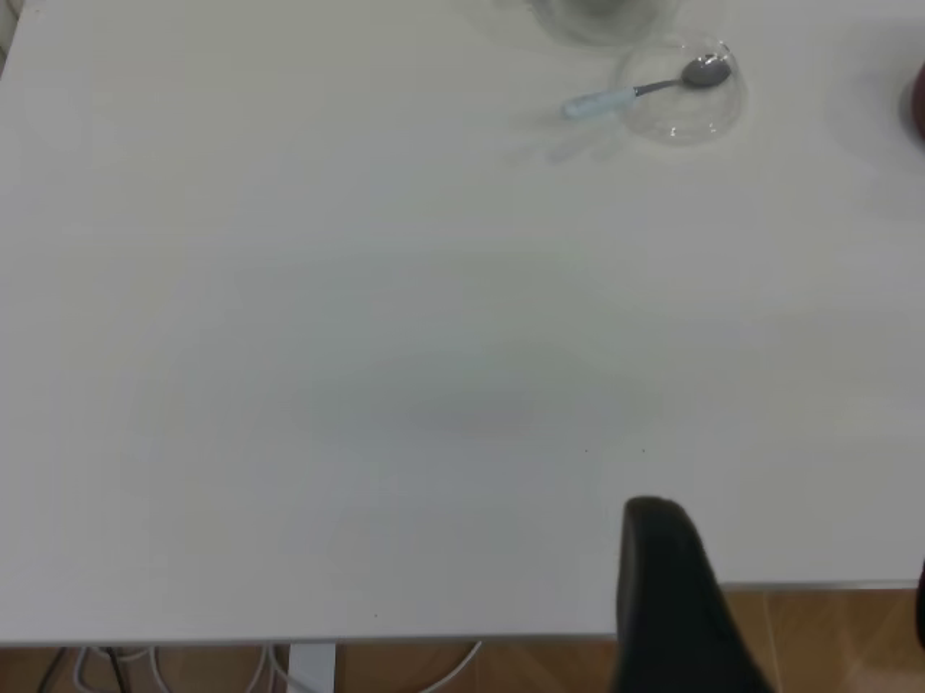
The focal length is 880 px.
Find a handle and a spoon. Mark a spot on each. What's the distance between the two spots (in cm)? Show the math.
Handle: at (593, 104), depth ≈ 59.5 cm
Spoon: at (704, 72), depth ≈ 60.5 cm
Gap in the image plane ≈ 8.0 cm
Depth gap = 60.5 - 59.5 = 1.0 cm
Distance = sqrt(gap in the image plane^2 + depth gap^2) = sqrt(8.0^2 + 1.0^2) = 8.1 cm
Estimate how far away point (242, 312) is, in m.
0.528
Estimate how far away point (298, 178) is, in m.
0.571
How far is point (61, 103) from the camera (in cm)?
59.5
